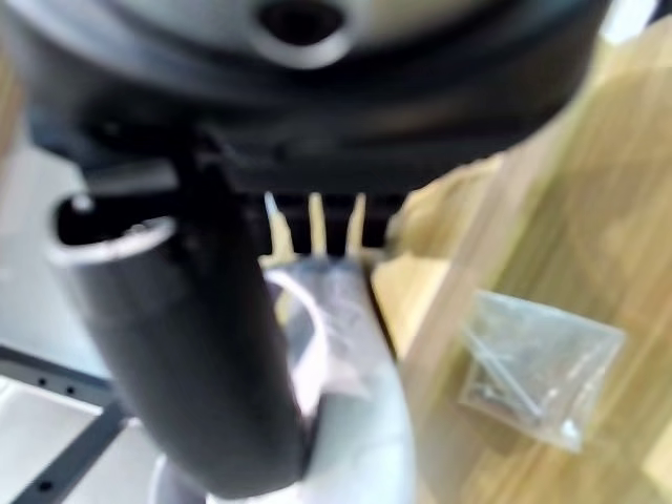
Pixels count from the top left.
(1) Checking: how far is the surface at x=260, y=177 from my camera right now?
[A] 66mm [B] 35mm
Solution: A
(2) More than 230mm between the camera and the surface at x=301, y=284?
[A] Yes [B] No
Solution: B
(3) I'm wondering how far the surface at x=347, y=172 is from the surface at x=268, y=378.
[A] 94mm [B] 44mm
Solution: B
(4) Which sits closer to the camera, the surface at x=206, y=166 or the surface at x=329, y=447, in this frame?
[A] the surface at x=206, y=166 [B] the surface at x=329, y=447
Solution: A
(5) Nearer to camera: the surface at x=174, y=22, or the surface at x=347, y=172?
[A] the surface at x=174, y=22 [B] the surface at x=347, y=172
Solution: A
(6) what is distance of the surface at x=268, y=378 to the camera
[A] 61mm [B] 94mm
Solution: A
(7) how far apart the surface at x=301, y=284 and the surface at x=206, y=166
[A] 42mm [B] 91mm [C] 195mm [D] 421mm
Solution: B
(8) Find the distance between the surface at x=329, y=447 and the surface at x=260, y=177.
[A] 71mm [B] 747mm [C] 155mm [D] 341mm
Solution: A
